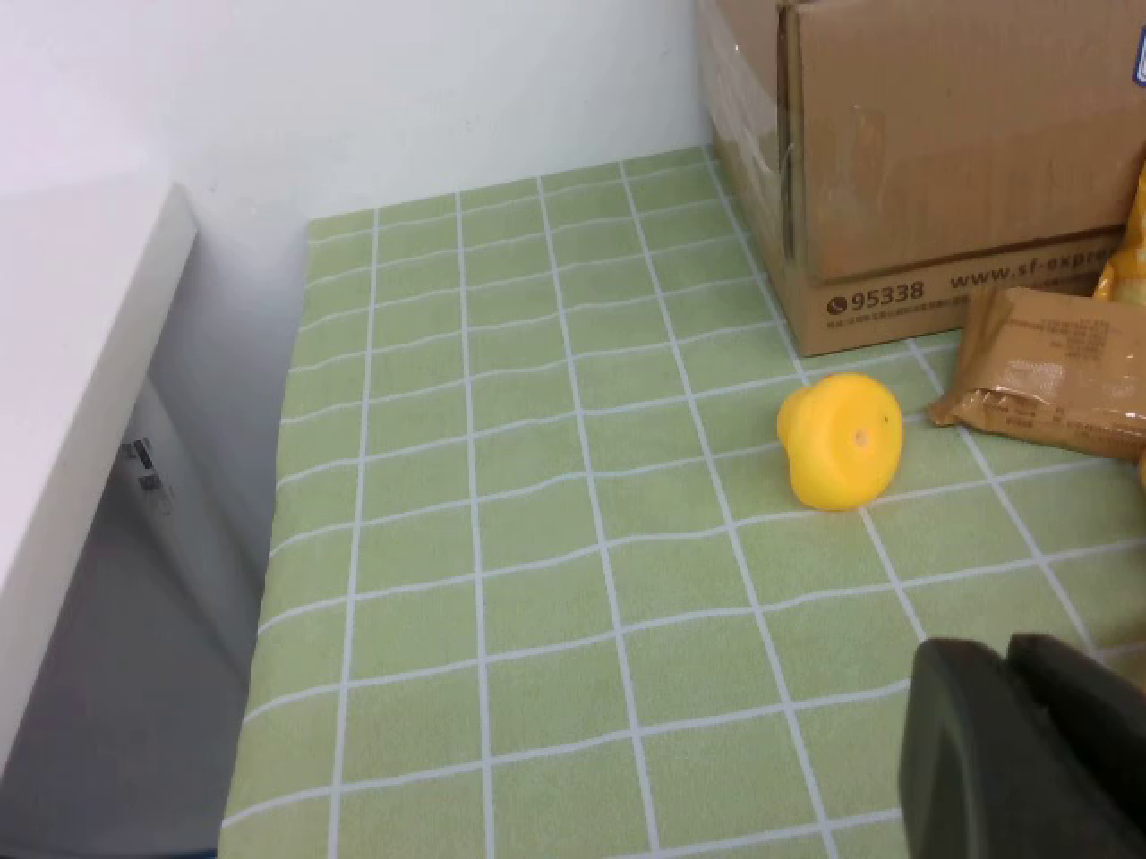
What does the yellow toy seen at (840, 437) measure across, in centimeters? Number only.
4
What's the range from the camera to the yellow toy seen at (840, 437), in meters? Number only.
0.38
